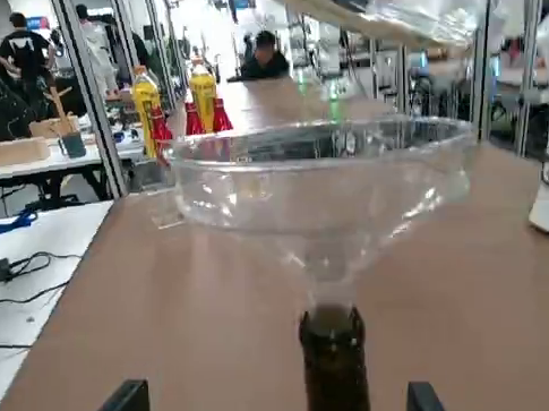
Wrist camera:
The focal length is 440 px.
Vertically, in the tool's frame, how far is it from the tool tip's line to the funnel @ column 320, row 189? Roughly is fine. Don't use digits.
up seven centimetres
In this wrist-cam shot, is the funnel @ column 320, row 189 on the left or the right side of the fingers?
right
